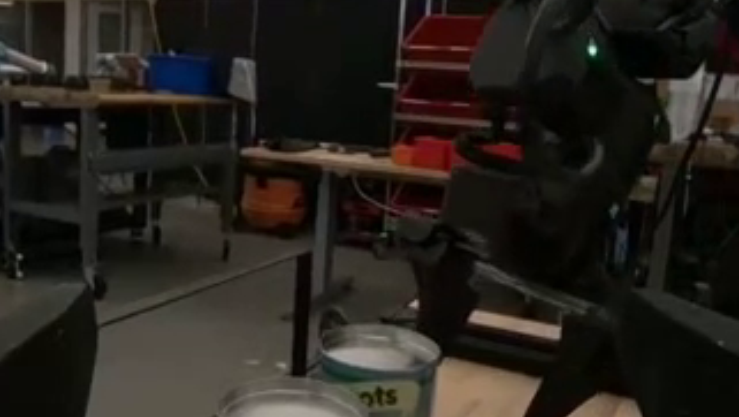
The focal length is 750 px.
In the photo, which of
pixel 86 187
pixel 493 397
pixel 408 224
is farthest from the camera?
pixel 86 187

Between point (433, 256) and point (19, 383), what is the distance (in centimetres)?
38.1

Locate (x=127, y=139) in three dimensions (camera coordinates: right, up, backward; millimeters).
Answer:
(-1224, 348, -3672)

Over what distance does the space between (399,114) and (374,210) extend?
546 millimetres

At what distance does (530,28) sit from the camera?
387mm

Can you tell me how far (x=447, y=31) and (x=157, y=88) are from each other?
1.502 metres

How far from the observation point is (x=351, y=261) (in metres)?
3.788

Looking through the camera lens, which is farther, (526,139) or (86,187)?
(86,187)

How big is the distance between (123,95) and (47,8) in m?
2.024

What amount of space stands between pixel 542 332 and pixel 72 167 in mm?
3133

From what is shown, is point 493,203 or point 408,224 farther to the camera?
point 408,224

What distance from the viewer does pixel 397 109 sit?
3869 mm

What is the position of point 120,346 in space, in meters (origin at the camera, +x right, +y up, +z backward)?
(-0.962, -0.533, -2.812)

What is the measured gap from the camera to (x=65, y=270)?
142.05 inches

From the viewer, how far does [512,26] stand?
1.306 feet

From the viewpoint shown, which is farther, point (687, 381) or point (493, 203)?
point (493, 203)

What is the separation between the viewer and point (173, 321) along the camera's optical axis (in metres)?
3.118

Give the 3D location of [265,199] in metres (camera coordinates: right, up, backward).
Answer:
(-0.611, 0.054, -4.317)

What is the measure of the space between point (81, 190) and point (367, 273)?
4.651ft

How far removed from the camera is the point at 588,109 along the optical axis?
393 mm

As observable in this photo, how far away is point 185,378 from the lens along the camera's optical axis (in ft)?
8.487

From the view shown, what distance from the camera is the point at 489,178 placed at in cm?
39.5

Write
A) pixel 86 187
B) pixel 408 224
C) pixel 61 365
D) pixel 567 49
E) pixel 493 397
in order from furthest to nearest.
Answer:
pixel 86 187 → pixel 493 397 → pixel 408 224 → pixel 567 49 → pixel 61 365
